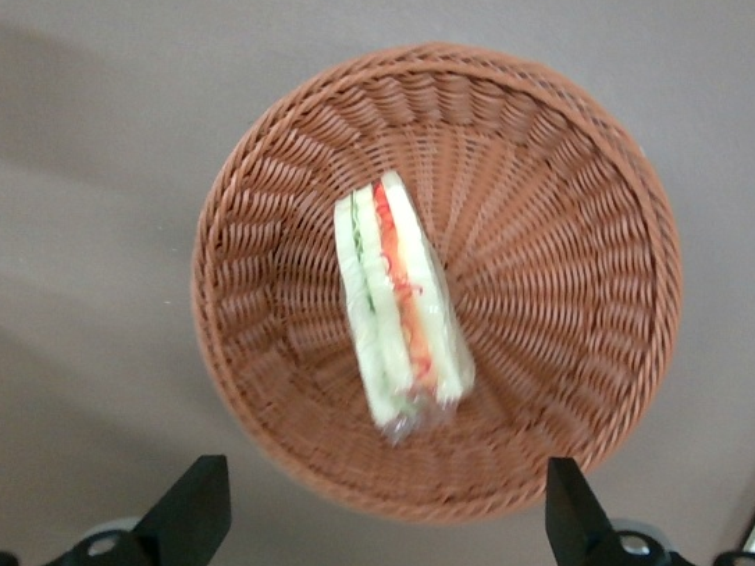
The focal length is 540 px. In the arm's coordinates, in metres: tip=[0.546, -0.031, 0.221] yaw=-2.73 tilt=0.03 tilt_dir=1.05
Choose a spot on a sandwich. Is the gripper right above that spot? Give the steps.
Sandwich: at (395, 308)
Spot straight below the gripper: (411, 361)
Gap right in the picture ≈ -0.009 m
Gap up in the picture ≈ 0.022 m
Picture right, in the arm's axes = (cos(yaw), sin(yaw)) = (cos(-2.73), sin(-2.73)) = (-0.916, -0.400)
Picture up, in the arm's axes = (-sin(yaw), cos(yaw)) = (0.400, -0.916)
Move = gap right * picture right + gap up * picture up = -0.009 * (-0.916, -0.400) + 0.022 * (0.400, -0.916) = (0.017, -0.017) m
Goal = tip + move = (0.546, -0.031) + (0.017, -0.017) = (0.563, -0.048) m
Distance to move = sqrt(0.017^2 + (-0.017)^2) = 0.024 m
Lined up (within 0.02 m)? 0.024 >= 0.02, so no
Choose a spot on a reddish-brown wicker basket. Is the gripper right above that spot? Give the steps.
Reddish-brown wicker basket: at (567, 228)
Spot straight below the gripper: (411, 361)
Gap right in the picture ≈ 0.098 m
Gap up in the picture ≈ 0.058 m
Picture right, in the arm's axes = (cos(yaw), sin(yaw)) = (cos(-2.73), sin(-2.73)) = (-0.916, -0.400)
Picture up, in the arm's axes = (-sin(yaw), cos(yaw)) = (0.400, -0.916)
Move = gap right * picture right + gap up * picture up = 0.098 * (-0.916, -0.400) + 0.058 * (0.400, -0.916) = (-0.067, -0.092) m
Goal = tip + move = (0.546, -0.031) + (-0.067, -0.092) = (0.479, -0.123) m
Distance to move = sqrt((-0.067)^2 + (-0.092)^2) = 0.114 m
Lined up (within 0.02 m)? 0.114 >= 0.02, so no
